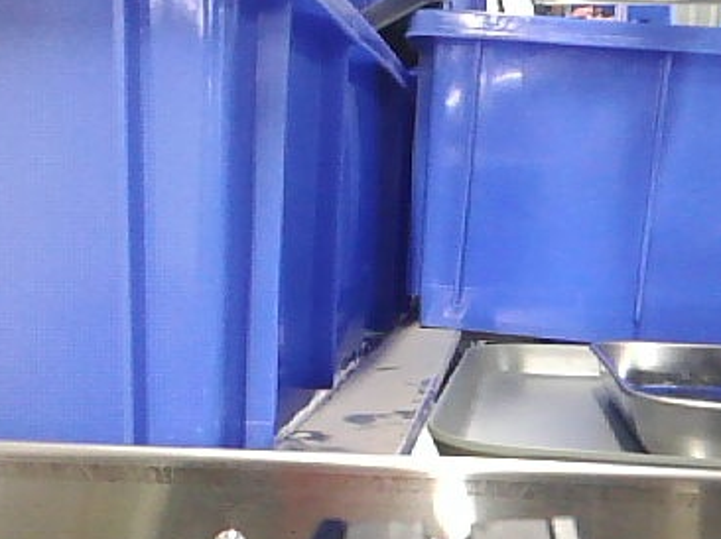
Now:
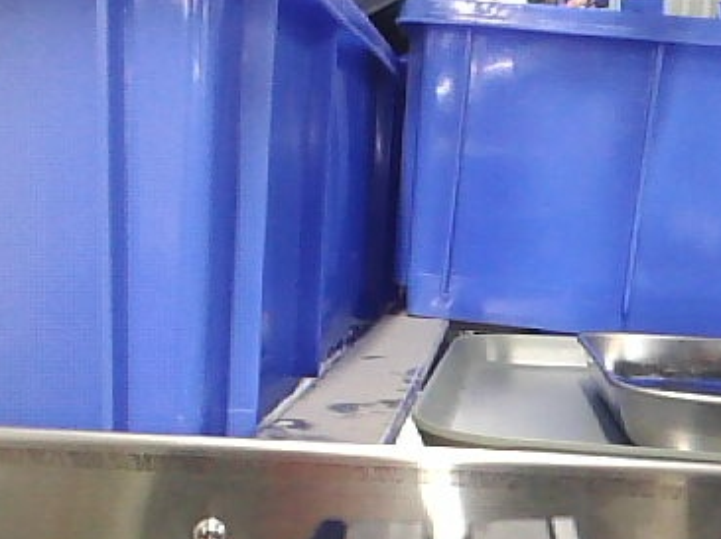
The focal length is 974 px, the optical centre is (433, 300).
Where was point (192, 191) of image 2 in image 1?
[208, 207]
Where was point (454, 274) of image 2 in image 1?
[466, 285]
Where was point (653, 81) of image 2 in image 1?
[660, 90]
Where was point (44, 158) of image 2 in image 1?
[63, 176]
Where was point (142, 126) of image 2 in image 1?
[159, 144]
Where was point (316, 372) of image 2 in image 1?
[331, 384]
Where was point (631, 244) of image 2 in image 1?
[641, 253]
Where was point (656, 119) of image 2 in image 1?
[665, 127]
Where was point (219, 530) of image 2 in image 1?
out of view
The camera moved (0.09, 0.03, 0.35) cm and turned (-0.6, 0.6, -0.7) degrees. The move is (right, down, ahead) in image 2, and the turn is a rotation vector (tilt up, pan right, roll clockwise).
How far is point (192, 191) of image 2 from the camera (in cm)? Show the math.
In image 1: (208, 207)
Lens distortion: small
Corrected for the turn = (208, 207) rotated by (0.6, -0.6, 0.7) degrees = (198, 194)
Shift in x = 198 − 192 = 6 px, too small to triangulate
Estimated depth ≈ 27.0 cm
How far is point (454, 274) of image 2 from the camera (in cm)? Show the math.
In image 1: (466, 285)
Lens distortion: small
Corrected for the turn = (466, 285) rotated by (0.6, -0.6, 0.7) degrees = (456, 275)
Shift in x = 456 − 454 = 2 px, too small to triangulate
Estimated depth ≈ 53.3 cm
